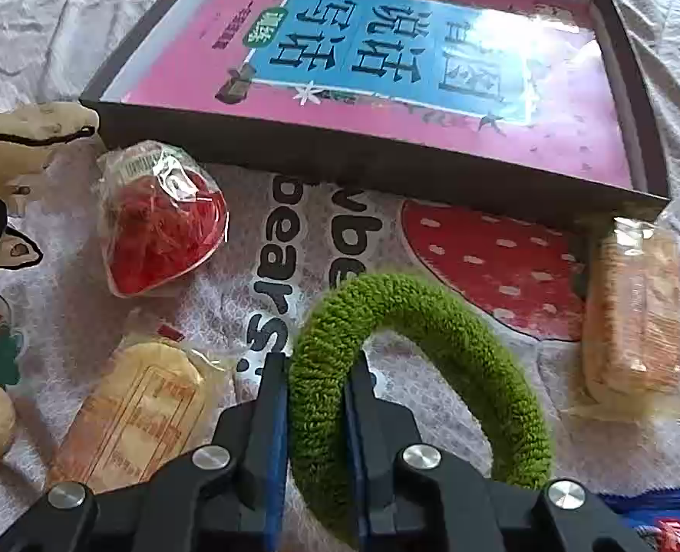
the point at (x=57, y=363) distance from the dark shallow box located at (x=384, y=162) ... 168 millimeters.
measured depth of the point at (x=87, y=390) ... 166 millimeters.
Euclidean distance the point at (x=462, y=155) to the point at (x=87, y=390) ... 182 millimeters.
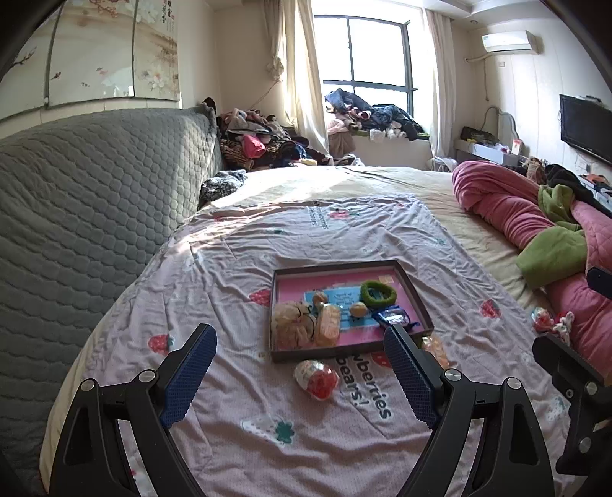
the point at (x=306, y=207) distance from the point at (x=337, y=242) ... 309 millimeters.
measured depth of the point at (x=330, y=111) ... 2426 millimeters.
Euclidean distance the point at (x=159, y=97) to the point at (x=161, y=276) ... 1298 millimeters.
